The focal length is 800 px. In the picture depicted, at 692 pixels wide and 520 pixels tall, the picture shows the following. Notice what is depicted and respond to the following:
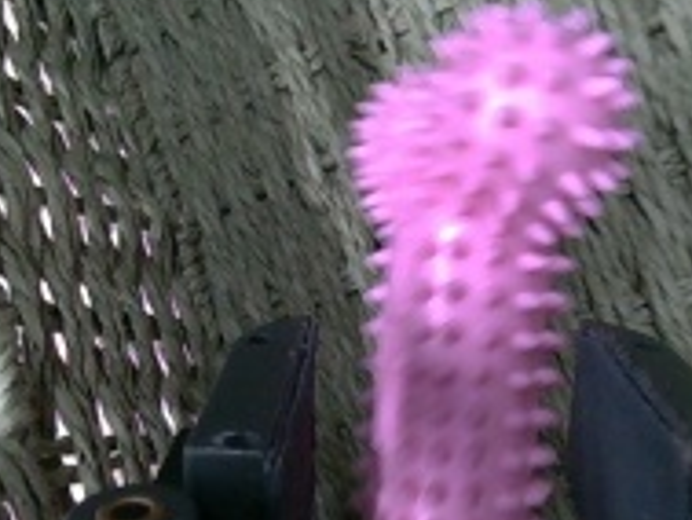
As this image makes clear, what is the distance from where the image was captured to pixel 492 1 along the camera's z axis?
0.164 meters

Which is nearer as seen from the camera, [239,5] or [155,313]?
[155,313]

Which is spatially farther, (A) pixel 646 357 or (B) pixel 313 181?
(B) pixel 313 181

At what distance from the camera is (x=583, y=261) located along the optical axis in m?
0.154

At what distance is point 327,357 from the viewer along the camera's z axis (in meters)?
0.167

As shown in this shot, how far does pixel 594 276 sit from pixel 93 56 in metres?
0.114

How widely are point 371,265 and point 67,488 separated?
0.075 m

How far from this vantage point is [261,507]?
6.8 cm

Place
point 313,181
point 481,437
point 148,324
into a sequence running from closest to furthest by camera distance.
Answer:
point 481,437 < point 148,324 < point 313,181

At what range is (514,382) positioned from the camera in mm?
76

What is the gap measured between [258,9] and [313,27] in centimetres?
1.3

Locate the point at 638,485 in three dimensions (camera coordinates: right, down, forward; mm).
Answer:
(28, 22, 75)

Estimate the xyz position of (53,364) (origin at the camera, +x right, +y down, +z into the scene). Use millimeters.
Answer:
(-44, 16, 119)

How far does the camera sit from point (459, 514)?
0.238ft

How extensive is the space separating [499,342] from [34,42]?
11.6 cm

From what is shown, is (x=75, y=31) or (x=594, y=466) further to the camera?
(x=75, y=31)

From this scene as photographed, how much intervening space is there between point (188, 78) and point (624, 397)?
0.131 metres

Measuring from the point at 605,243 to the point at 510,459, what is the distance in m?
0.088

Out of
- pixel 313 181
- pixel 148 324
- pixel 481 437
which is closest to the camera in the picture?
pixel 481 437

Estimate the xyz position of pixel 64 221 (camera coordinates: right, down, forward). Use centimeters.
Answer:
(-4.7, -0.6, 13.6)

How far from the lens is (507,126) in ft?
0.266

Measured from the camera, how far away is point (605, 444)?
3.27 inches

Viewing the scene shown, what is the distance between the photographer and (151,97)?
183 mm
